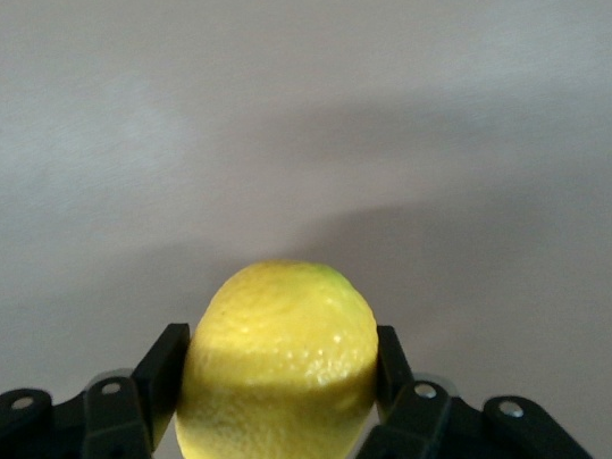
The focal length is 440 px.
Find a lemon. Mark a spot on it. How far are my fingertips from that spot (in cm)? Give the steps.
Where the fingertips would meet: pixel (280, 357), depth: about 16.4 cm
Lemon: pixel (283, 353), depth: about 12.4 cm
Forward = object depth - fingertip depth = 12.4 - 16.4 = -4.0 cm
Right of the fingertips: about 0.3 cm
Down from the fingertips: about -1.7 cm
Distance = sqrt(forward^2 + right^2 + down^2) = sqrt((-4.0)^2 + 0.3^2 + (-1.7)^2) = 4.4 cm
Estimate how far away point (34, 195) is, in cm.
22.4
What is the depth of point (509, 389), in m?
0.257
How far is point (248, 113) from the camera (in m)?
0.227
